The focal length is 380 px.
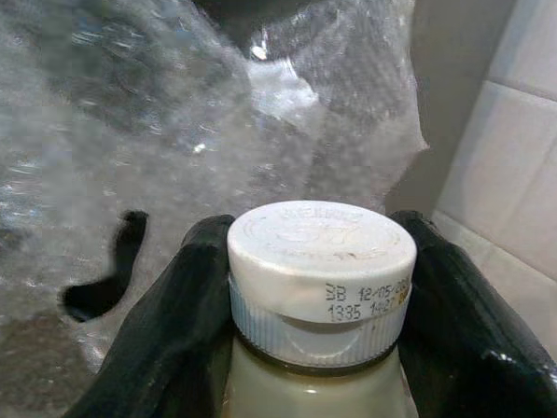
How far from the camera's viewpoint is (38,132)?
12.0 centimetres

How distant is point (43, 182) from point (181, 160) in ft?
0.156

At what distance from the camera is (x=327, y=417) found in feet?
0.219

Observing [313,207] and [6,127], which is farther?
[6,127]

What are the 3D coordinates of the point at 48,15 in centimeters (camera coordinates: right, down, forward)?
(-6.8, -5.7, 11.1)

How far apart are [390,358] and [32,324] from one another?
0.163 m

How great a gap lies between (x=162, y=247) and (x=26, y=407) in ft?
0.512

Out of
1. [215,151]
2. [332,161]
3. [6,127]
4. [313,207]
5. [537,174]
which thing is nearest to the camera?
[313,207]

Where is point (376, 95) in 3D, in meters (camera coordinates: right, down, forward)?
(0.063, -0.073, 0.242)

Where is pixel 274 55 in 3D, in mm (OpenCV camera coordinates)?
(-2, -76, 186)

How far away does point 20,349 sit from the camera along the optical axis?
0.182 metres

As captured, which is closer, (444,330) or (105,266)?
(444,330)

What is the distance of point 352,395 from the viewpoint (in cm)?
6.7

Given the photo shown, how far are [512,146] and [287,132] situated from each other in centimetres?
46.5

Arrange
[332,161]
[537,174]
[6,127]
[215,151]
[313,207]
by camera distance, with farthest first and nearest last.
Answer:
[537,174]
[332,161]
[215,151]
[6,127]
[313,207]

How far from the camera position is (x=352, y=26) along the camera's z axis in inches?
8.50

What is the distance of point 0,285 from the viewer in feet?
0.481

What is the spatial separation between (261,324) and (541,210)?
0.573 metres

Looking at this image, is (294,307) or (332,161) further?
(332,161)

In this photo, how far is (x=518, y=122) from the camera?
50.1 centimetres

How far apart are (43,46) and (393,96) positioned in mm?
206

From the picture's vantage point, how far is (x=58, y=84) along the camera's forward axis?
0.390 feet

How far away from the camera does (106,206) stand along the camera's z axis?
0.135 m
